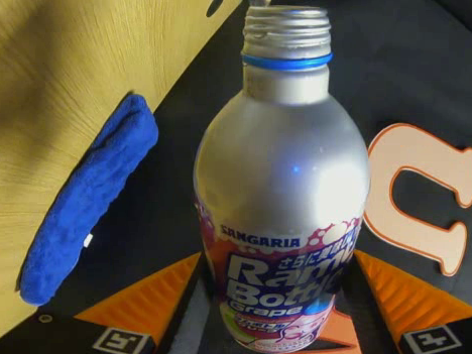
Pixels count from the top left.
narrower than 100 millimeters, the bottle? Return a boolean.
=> True
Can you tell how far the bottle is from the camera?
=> 91 millimeters.
